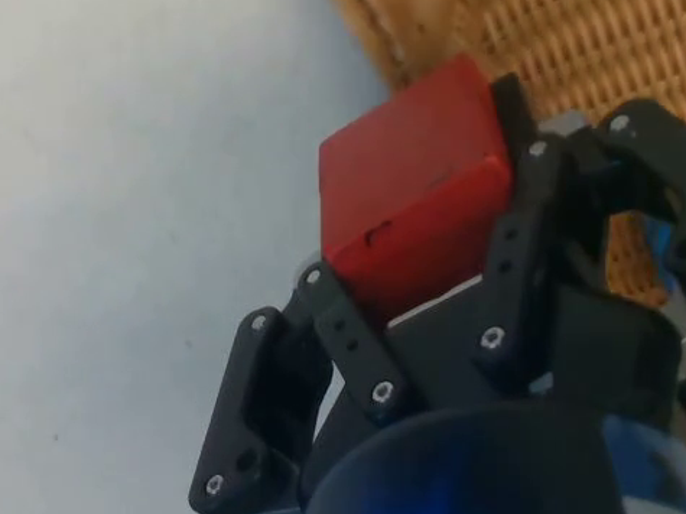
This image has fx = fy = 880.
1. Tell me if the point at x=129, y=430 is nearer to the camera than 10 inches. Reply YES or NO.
NO
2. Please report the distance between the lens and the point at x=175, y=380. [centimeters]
47.6 centimeters
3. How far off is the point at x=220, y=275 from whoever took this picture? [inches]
16.8 inches
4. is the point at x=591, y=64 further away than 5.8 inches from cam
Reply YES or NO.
YES
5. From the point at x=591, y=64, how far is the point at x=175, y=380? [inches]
10.6 inches
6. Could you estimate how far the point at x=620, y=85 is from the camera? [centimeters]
35.0 centimeters
